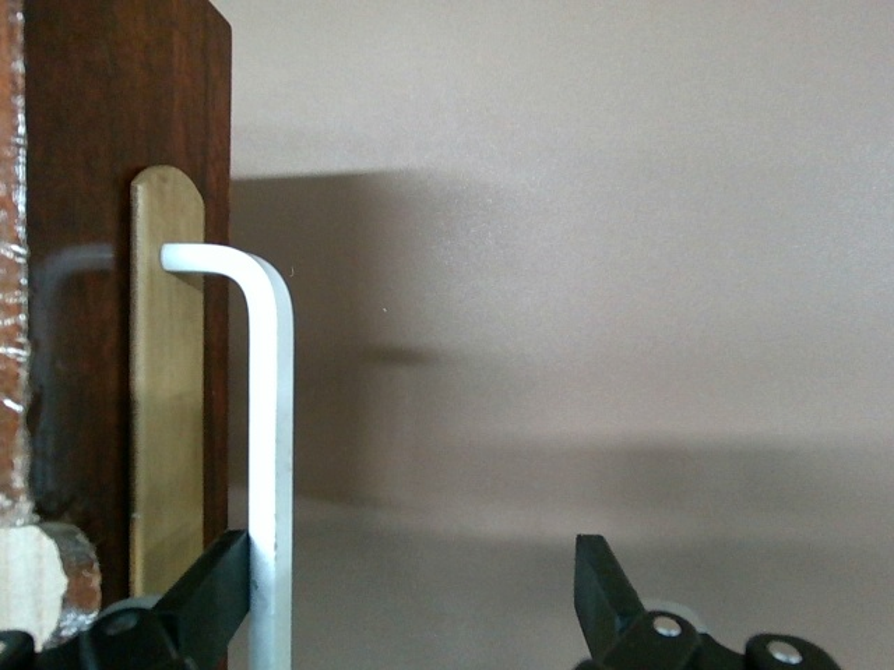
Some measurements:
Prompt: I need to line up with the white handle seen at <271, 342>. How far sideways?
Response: About 36 millimetres left, I think.

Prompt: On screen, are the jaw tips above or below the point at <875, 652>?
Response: The jaw tips appear above the point at <875, 652> in the 2D image.

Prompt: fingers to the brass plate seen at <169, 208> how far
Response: I estimate 123 millimetres.

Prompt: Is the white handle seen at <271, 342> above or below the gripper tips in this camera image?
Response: The white handle seen at <271, 342> appears above the gripper tips in the camera image.

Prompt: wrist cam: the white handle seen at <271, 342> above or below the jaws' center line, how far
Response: Around 64 millimetres up, I think.

